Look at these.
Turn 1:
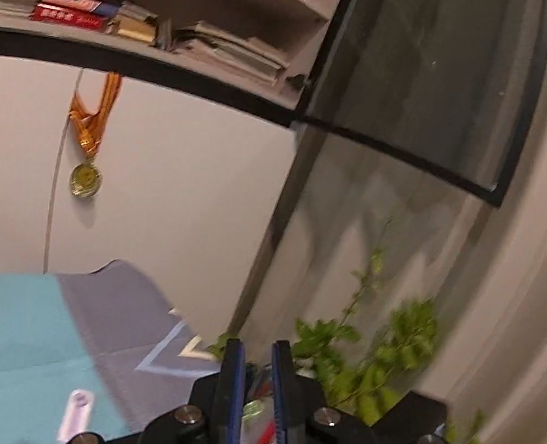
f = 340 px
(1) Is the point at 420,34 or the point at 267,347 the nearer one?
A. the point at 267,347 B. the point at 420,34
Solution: B
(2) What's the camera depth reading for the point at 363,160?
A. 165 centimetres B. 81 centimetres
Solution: B
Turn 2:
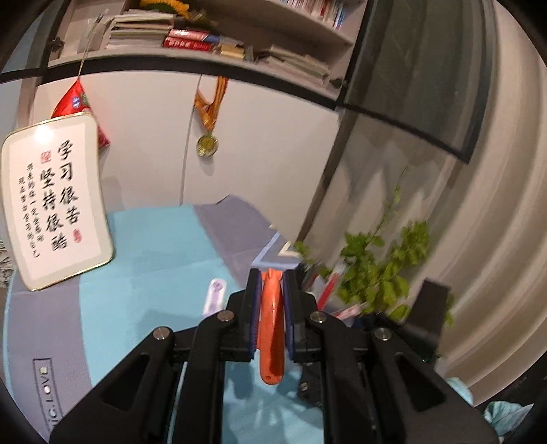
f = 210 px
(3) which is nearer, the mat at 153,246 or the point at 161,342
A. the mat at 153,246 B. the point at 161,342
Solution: B
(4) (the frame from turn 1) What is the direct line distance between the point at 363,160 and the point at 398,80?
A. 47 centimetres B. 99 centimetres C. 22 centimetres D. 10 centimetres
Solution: C
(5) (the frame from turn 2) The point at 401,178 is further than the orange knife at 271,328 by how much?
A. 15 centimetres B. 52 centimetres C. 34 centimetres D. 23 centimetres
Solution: B
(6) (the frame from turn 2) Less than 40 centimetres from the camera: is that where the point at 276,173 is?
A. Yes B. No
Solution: B
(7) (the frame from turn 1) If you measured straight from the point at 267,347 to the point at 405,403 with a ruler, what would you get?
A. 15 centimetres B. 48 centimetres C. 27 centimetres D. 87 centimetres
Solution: D
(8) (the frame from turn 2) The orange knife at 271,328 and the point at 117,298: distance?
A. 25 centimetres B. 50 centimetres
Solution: A
